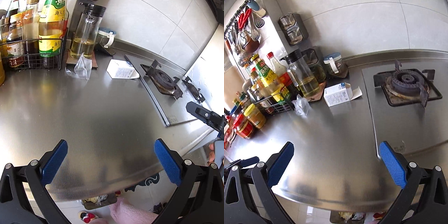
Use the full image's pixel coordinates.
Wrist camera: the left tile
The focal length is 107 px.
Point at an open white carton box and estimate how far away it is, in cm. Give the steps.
Position in the image: (123, 70)
Edge pixels: (106, 68), (135, 69)
Span in the image = √((135 − 106)² + (69 − 68)²) = 29 px
Physical span ≈ 9.3 cm
Distance from the camera = focal length × physical span ÷ span in the image = 107 × 9.3 ÷ 29 = 34.3 cm
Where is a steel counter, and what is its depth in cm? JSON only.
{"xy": [77, 110], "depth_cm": 21.0}
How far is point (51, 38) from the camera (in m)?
0.18
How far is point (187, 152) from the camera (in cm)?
25.1
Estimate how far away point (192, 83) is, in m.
0.78
